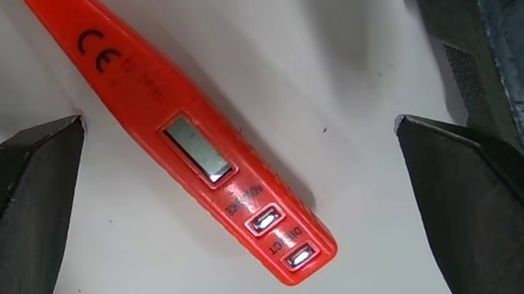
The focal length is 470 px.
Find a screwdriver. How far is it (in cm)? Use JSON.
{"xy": [153, 100], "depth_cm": 9.5}
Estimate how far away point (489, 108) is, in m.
0.095
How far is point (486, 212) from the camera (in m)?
0.072
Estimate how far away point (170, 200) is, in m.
0.113
